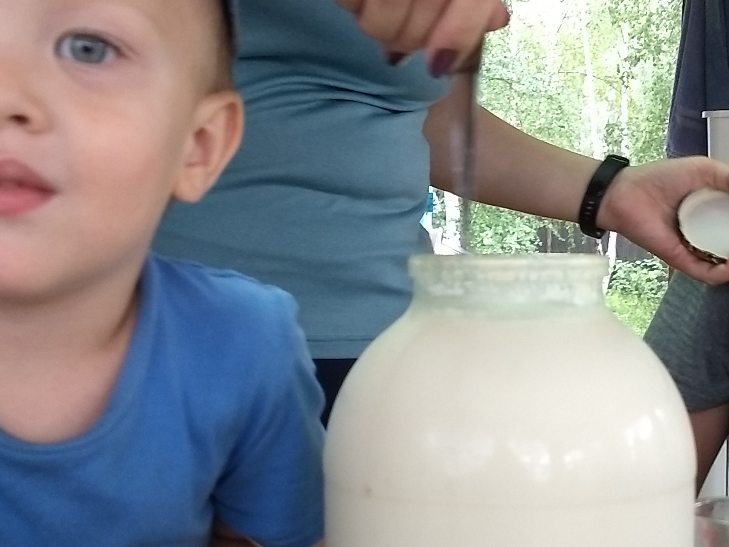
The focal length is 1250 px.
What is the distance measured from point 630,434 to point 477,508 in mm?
72

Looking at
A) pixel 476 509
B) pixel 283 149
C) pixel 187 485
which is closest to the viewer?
pixel 476 509

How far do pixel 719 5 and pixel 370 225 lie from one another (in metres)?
3.02

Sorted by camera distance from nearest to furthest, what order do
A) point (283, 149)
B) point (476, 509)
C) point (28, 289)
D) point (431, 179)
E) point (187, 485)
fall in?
point (476, 509) → point (28, 289) → point (187, 485) → point (283, 149) → point (431, 179)

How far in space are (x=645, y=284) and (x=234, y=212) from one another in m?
3.57

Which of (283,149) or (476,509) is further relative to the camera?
(283,149)

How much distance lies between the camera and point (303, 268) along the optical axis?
1026 millimetres

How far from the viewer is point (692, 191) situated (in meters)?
1.30

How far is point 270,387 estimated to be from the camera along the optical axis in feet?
2.63

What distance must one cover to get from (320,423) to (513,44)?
3734mm

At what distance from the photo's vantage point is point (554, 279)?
536 mm

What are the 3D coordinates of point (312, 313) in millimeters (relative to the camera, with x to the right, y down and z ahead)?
(-42, 34, 1030)

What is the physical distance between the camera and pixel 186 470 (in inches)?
30.0

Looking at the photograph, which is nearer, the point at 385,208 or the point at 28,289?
the point at 28,289

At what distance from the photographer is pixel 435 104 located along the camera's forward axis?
4.02 feet

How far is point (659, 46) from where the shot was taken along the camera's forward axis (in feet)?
14.3

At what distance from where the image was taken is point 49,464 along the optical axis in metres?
0.71

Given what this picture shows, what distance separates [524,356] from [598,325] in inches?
1.9

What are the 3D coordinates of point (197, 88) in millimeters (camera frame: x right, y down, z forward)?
(-95, -106, 736)

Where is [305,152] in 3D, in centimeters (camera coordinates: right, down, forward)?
(-5, -10, 103)

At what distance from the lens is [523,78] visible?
4.48 metres

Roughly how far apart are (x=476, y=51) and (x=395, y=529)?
265 millimetres

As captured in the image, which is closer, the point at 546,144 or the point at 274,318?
the point at 274,318
